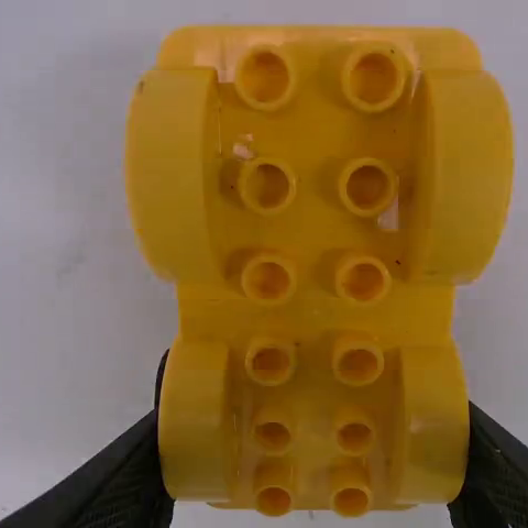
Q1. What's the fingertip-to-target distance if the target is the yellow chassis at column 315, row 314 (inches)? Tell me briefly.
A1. Distance is 1.2in.

